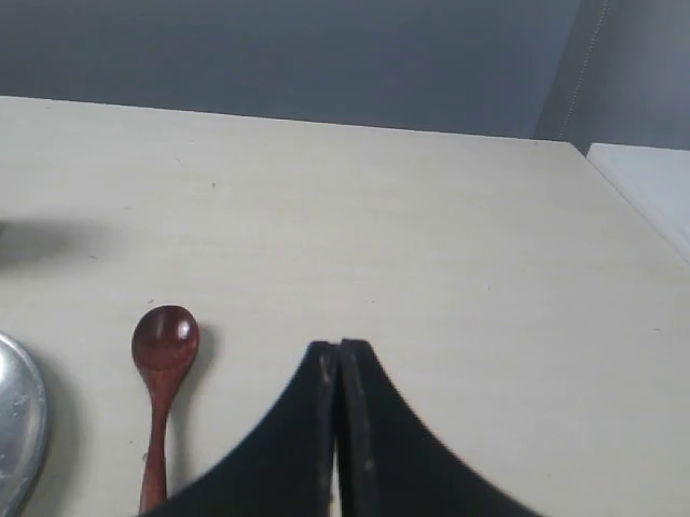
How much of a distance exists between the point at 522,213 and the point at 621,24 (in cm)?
56.1

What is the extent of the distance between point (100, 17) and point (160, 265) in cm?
55.3

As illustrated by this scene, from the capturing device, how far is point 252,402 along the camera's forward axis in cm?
31.6

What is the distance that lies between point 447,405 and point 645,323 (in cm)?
19.2

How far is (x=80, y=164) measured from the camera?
0.520 metres

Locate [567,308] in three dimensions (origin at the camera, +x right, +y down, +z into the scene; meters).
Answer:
(0.176, 0.056, 0.419)

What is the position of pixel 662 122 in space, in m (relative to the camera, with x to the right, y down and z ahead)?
(0.589, -0.212, 0.990)

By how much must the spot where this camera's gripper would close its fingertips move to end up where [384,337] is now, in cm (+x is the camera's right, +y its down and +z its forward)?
(2.9, 3.9, 25.1)

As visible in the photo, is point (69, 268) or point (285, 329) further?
point (69, 268)

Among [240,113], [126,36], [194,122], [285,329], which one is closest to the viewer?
[285,329]

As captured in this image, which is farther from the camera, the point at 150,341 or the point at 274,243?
the point at 274,243

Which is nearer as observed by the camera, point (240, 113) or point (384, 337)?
point (384, 337)

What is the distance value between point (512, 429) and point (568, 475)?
3.7cm

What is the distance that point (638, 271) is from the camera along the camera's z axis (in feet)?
1.545

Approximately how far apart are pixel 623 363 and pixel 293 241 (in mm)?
265

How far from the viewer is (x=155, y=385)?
0.305m

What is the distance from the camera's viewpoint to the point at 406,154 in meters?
0.616

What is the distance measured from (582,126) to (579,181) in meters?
0.452

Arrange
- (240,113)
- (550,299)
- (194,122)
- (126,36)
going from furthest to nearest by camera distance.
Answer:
1. (240,113)
2. (126,36)
3. (194,122)
4. (550,299)

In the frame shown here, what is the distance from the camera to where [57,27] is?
78.7 cm

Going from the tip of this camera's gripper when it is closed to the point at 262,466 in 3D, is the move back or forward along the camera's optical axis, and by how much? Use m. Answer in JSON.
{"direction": "back", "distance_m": 0.051}

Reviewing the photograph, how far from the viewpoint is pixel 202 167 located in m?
0.541

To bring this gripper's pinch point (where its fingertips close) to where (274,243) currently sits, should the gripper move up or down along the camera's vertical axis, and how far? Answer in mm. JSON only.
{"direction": "up", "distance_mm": 26}

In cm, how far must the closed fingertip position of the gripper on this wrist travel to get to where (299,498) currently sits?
5.9

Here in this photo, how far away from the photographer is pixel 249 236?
45.3cm

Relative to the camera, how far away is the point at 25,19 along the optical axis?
2.547 feet

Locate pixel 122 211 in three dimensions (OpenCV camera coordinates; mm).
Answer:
(-191, -22, 463)
